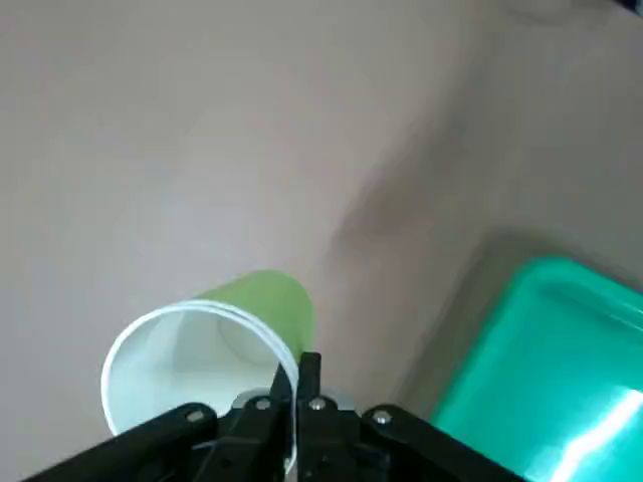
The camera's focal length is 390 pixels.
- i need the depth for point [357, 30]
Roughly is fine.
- Around 28 cm.
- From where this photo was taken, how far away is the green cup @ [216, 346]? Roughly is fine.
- Around 19 cm.
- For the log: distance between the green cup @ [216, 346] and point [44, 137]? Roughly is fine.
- Around 25 cm.
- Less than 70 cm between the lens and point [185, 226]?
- Yes.
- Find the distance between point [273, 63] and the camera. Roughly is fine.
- Around 29 cm.
